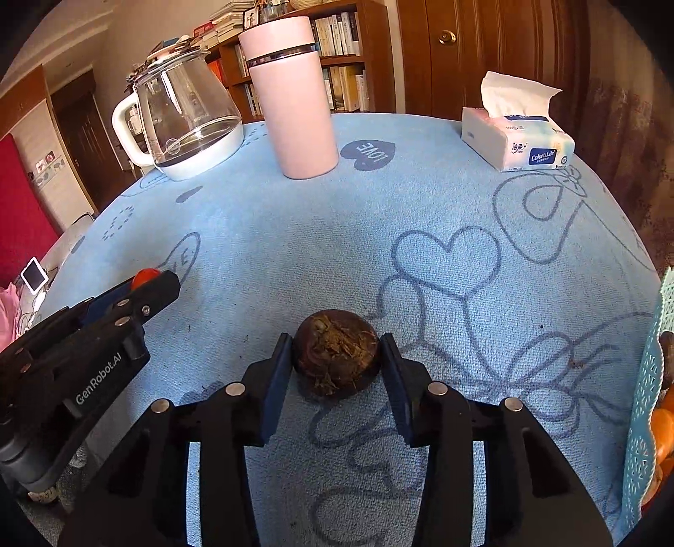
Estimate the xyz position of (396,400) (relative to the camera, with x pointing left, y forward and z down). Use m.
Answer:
(-0.022, 0.084, 0.045)

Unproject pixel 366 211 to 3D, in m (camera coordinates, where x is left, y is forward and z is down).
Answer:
(-0.024, 0.192, -0.049)

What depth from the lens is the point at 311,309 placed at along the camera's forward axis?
14.7 centimetres

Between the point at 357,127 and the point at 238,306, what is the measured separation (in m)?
0.28

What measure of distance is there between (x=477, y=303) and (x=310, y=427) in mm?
111

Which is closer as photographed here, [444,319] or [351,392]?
[351,392]

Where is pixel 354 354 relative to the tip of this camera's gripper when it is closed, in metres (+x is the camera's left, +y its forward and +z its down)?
(-0.007, -0.026, -0.004)

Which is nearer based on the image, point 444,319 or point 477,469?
point 477,469

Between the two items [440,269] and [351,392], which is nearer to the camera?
[351,392]

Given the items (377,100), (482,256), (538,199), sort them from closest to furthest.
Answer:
(482,256) < (538,199) < (377,100)

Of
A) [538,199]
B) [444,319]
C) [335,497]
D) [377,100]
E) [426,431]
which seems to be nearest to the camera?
[426,431]

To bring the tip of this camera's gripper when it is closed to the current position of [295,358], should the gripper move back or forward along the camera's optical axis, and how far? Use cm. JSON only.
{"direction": "back", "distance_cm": 1.9}

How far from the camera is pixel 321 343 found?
0.11 metres

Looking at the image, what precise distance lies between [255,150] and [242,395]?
1.072 ft

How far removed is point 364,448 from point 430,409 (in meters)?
0.05

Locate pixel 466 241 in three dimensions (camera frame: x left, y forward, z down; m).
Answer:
(-0.089, 0.159, -0.023)

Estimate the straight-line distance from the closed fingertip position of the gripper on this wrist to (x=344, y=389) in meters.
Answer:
0.03

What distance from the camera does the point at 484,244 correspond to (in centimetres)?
15.5

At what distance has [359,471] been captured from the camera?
0.09m

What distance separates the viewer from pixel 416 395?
7.4 centimetres

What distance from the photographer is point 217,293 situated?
0.544 feet

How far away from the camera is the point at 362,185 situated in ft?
0.71

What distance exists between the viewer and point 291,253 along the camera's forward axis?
0.18 meters

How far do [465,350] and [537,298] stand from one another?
0.208 ft

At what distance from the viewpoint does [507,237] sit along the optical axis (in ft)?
0.51

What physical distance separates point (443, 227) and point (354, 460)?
6.11 inches

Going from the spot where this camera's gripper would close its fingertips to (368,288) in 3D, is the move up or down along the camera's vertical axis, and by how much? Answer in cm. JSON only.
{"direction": "up", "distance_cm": 2.9}
